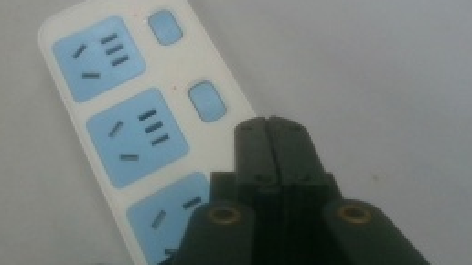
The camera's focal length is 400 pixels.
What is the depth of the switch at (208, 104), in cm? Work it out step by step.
True size ≈ 1.8 cm
Opposite edges: (198, 83), (216, 119)
Apparent size = sqrt((216 - 198)^2 + (119 - 83)^2) = 40 px
Distance = focal length * true size / apparent size = 400 * 1.8 / 40 = 18.0 cm
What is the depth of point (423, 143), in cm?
19.4
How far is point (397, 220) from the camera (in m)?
0.183
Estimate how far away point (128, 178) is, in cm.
15.9
